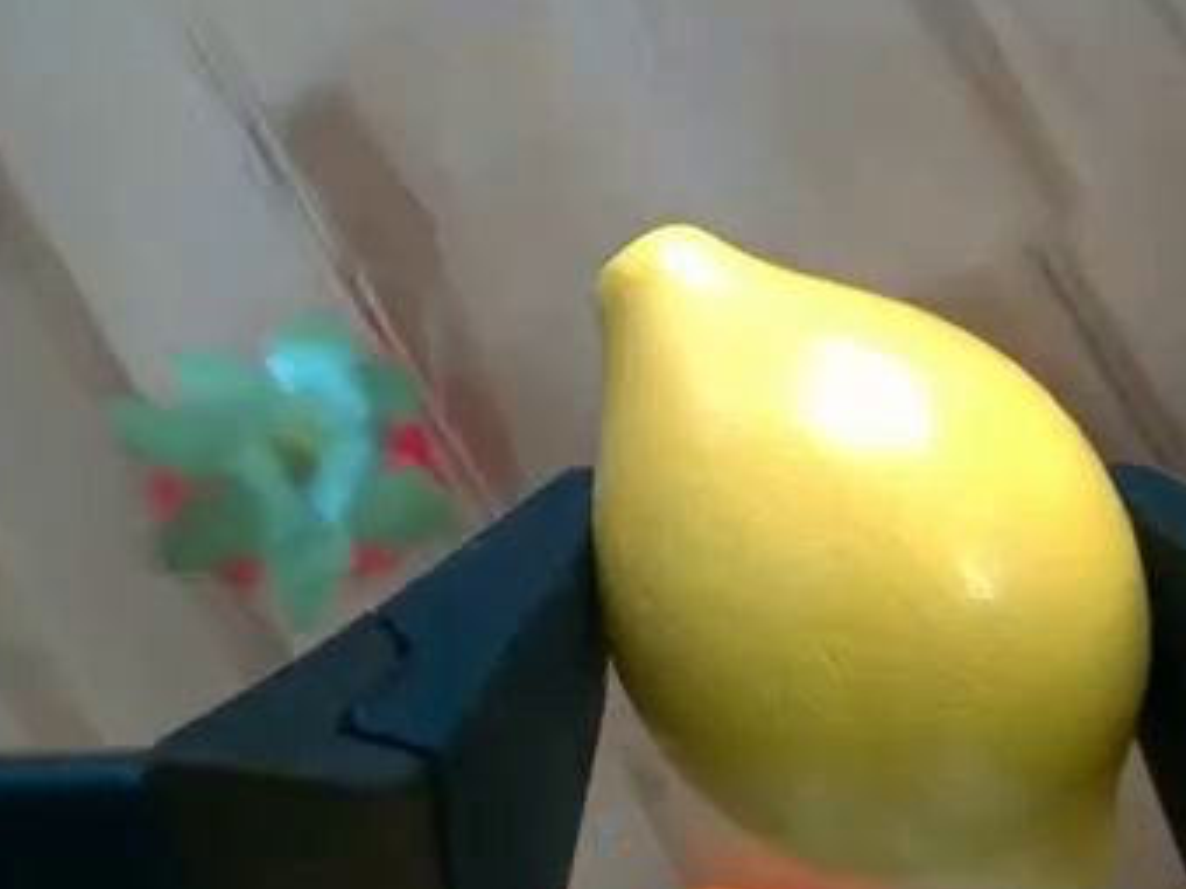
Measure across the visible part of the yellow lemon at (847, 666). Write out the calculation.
Physical span ~ 4.5 cm
Edge pixels: (822, 871), (894, 298)
Apparent span = sqrt((894 - 822)**2 + (871 - 298)**2) = 578 px
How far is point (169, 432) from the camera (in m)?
0.13
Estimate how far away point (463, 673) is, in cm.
6.6
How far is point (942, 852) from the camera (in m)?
0.08
